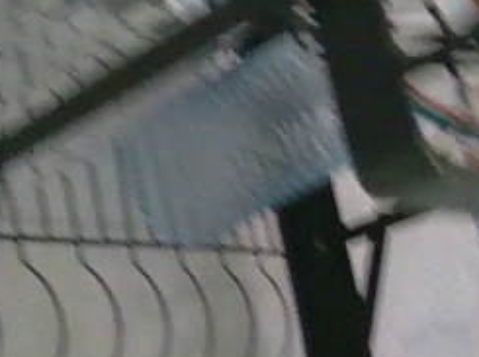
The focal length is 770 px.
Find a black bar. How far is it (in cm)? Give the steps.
Location: (331, 309)
Opposite edges: (295, 294), (355, 281)
Apparent size = √((355 − 295)² + (294 − 281)²) = 61 px
True size ≈ 4.1 cm
Depth = focal length × true size / apparent size = 770 × 4.1 / 61 = 51.8 cm
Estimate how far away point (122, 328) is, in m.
0.412
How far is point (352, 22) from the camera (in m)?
0.167
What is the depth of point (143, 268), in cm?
42.3
